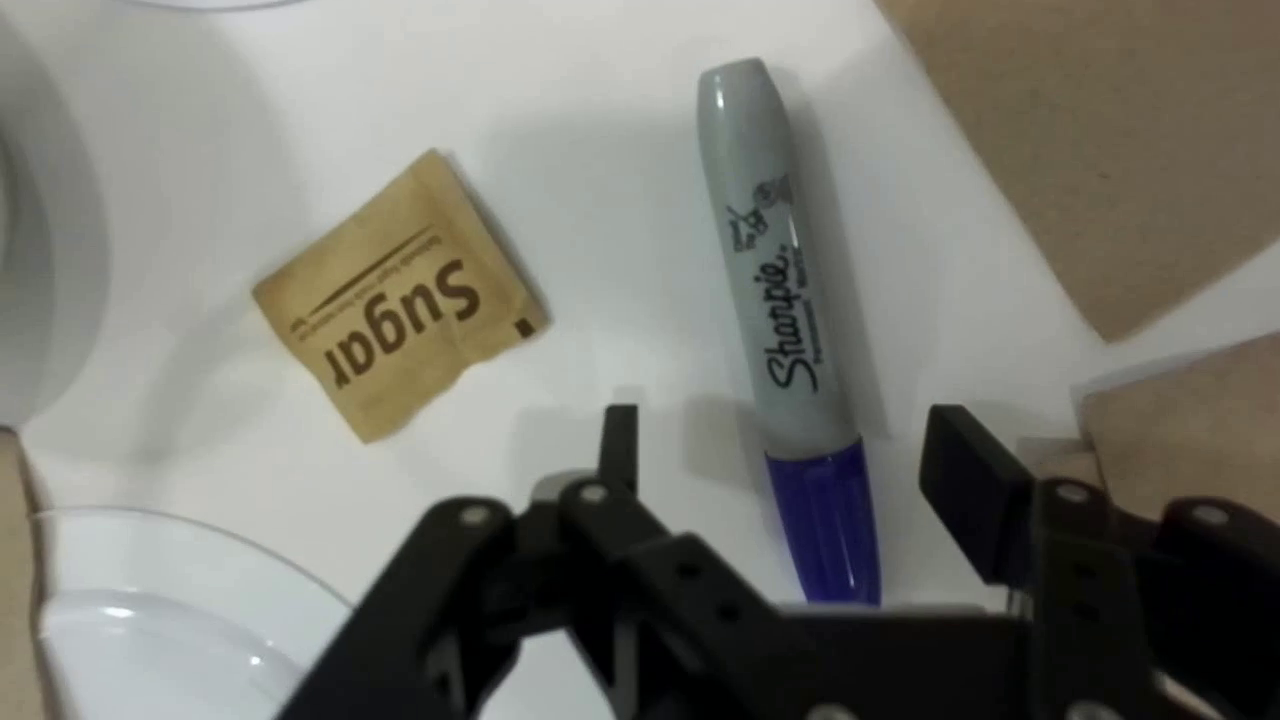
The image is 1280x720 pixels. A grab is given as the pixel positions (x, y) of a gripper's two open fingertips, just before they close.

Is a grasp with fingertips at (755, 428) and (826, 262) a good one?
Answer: No

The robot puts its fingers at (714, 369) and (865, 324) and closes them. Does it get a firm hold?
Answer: Yes

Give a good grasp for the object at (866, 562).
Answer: [[699, 368], [883, 327]]

